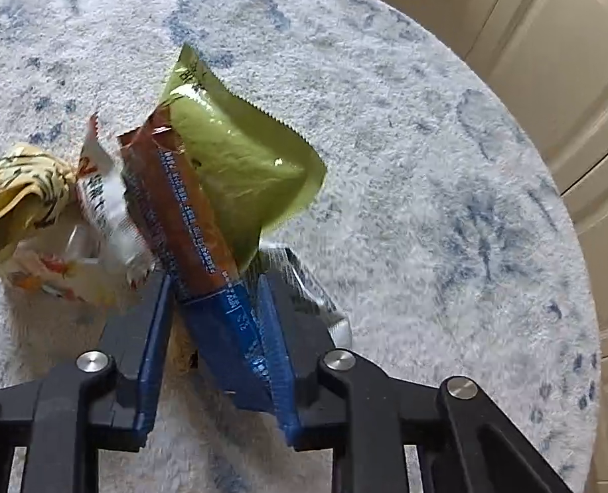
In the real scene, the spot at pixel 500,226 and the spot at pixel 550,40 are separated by 73 centimetres, point to point.
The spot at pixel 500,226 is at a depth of 19 centimetres.
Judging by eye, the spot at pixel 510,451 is 6 centimetres from the camera.
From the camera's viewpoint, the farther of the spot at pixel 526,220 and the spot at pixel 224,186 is the spot at pixel 526,220.
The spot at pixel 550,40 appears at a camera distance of 65 centimetres.
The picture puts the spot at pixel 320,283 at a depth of 16 centimetres.
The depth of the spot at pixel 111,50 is 18 centimetres.
